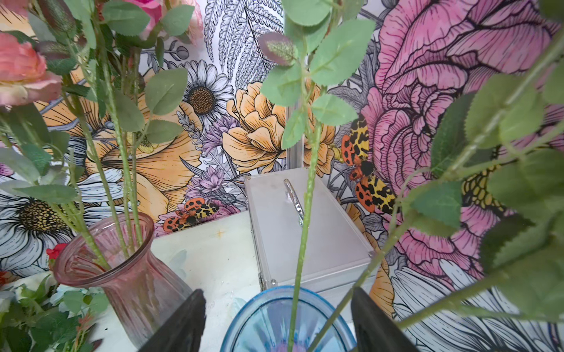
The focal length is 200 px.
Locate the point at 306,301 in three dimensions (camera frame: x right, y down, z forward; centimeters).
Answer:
(2.6, 9.7, 17.3)

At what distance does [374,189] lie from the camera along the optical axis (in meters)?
0.33

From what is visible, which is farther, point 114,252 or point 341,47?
point 114,252

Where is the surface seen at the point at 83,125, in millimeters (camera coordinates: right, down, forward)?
(-243, -69, 247)

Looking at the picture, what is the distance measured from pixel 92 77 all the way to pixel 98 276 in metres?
0.19

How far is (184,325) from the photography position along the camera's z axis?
73mm

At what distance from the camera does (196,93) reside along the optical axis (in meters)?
0.42

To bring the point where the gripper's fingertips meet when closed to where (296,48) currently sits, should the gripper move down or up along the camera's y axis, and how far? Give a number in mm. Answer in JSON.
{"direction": "up", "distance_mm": 140}

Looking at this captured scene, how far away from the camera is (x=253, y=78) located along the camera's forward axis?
1.461 ft

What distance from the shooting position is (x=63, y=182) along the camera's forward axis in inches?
7.96

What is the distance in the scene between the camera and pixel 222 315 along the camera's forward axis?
37.5 cm

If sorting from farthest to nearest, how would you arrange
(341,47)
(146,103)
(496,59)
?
(146,103) > (496,59) > (341,47)

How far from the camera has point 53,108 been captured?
352 millimetres

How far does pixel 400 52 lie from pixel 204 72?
348 mm

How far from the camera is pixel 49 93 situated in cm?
18.7

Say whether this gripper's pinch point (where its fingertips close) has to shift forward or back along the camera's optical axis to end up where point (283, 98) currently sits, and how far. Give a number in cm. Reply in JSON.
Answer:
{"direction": "forward", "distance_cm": 6.1}

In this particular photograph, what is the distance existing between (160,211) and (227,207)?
17.6cm

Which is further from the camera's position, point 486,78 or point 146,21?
point 146,21

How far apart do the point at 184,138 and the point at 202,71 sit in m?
0.14

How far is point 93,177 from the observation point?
16.94 inches

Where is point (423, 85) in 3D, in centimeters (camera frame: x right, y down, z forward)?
(16.7, -10.5, 22.4)

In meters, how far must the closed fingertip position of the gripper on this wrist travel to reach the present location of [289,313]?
0.09

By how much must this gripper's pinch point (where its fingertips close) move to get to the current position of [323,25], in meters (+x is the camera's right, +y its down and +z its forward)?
(0.030, -0.148, 0.035)

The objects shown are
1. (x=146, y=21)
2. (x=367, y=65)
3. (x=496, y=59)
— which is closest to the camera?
(x=496, y=59)

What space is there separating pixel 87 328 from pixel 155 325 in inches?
7.23

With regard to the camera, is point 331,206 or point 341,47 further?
point 331,206

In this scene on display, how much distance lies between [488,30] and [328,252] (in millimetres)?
261
